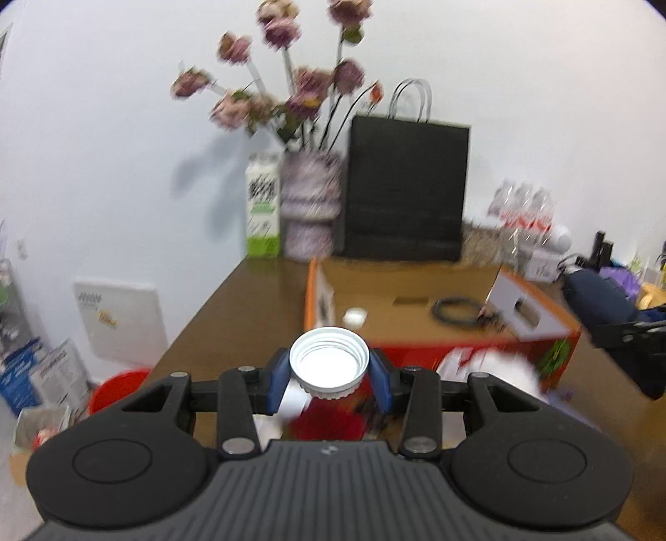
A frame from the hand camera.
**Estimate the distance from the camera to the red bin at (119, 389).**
approximately 85.7 cm

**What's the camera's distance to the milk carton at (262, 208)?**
approximately 66.7 cm

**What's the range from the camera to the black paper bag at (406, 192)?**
approximately 62.8 cm

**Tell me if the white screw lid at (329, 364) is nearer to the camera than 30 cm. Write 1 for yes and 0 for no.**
1

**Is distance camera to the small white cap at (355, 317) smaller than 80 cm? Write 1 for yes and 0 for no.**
1

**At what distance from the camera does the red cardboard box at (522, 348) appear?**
approximately 28.2 cm

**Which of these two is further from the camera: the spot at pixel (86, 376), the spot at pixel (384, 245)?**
the spot at pixel (86, 376)

